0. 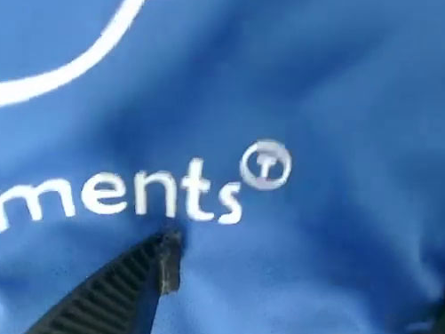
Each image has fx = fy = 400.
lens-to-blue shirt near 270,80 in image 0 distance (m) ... 0.105
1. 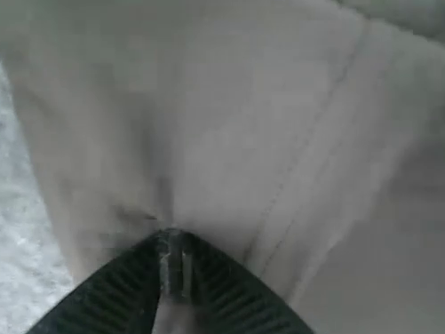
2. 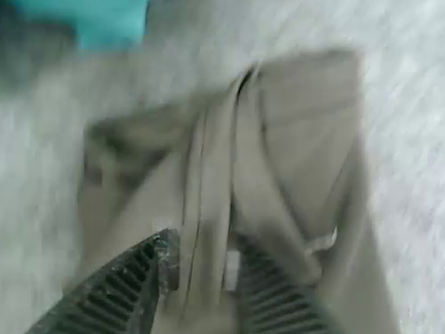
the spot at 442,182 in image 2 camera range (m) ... 0.229
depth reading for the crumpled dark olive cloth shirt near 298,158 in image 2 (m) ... 0.184
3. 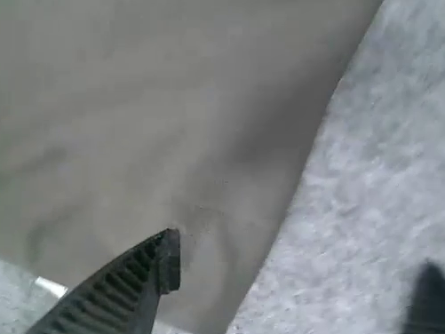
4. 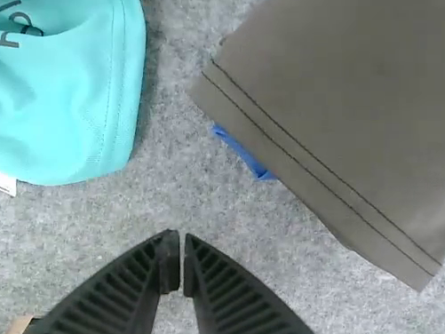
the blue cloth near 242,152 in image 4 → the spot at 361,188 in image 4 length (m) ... 0.058
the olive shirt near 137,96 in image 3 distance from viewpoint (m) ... 0.181
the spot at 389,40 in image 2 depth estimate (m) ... 0.217
